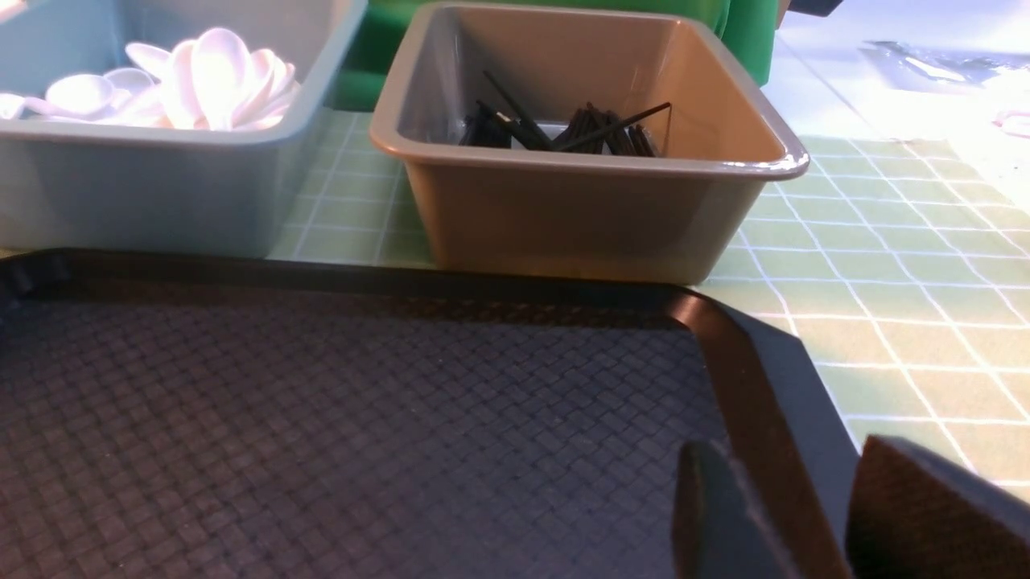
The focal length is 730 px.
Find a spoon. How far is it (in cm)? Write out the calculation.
Position in the image: (223, 67)
Edges: (192, 78), (249, 78)
Span in the image = 249 - 192 = 57 px
Actual span: about 3.7 cm
Distance from the camera = focal length * actual span / span in the image = 730 * 3.7 / 57 = 47.4 cm
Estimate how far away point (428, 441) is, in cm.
32.2
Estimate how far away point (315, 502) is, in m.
0.292
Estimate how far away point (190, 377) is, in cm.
34.8
